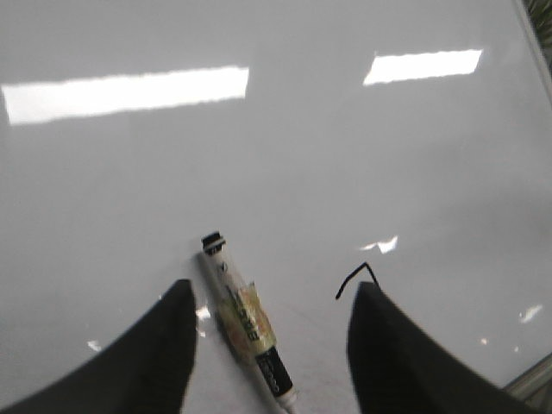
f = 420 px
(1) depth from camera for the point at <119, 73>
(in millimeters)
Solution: 300 millimeters
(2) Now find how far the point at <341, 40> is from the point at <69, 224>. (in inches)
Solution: 11.0 inches
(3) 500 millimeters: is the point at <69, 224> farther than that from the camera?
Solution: no
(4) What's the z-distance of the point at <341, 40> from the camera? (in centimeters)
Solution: 39.6 centimeters
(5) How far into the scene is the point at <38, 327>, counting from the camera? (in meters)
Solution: 0.245 meters
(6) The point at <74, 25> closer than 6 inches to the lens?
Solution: no
